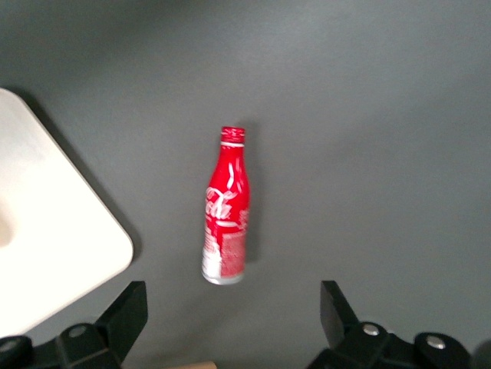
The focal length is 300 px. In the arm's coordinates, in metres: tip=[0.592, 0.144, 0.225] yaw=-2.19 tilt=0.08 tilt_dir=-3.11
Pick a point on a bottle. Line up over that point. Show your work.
Bottle: pixel (227, 218)
Spot straight below the gripper: (233, 203)
Gap right in the picture ≈ -0.007 m
Gap up in the picture ≈ -0.017 m
Picture right, in the arm's axes = (cos(yaw), sin(yaw)) = (cos(-2.19), sin(-2.19)) = (-0.580, -0.814)
Picture up, in the arm's axes = (-sin(yaw), cos(yaw)) = (0.814, -0.580)
Move = gap right * picture right + gap up * picture up = -0.007 * (-0.580, -0.814) + (-0.017) * (0.814, -0.580) = (-0.010, 0.016) m
Goal = tip + move = (0.592, 0.144) + (-0.010, 0.016) = (0.582, 0.160) m
Distance to move = sqrt((-0.010)^2 + 0.016^2) = 0.019 m
Lined up already (within 0.02 m)? 0.019 < 0.02, so yes
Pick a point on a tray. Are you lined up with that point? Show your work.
Tray: pixel (69, 254)
Spot straight below the gripper: (233, 203)
Gap right in the picture ≈ -0.218 m
Gap up in the picture ≈ -0.077 m
Picture right, in the arm's axes = (cos(yaw), sin(yaw)) = (cos(-2.19), sin(-2.19)) = (-0.580, -0.814)
Picture up, in the arm's axes = (-sin(yaw), cos(yaw)) = (0.814, -0.580)
Move = gap right * picture right + gap up * picture up = -0.218 * (-0.580, -0.814) + (-0.077) * (0.814, -0.580) = (0.064, 0.222) m
Goal = tip + move = (0.592, 0.144) + (0.064, 0.222) = (0.656, 0.366) m
Distance to move = sqrt(0.064^2 + 0.222^2) = 0.231 m
Lined up (within 0.02 m)? 0.231 >= 0.02, so no
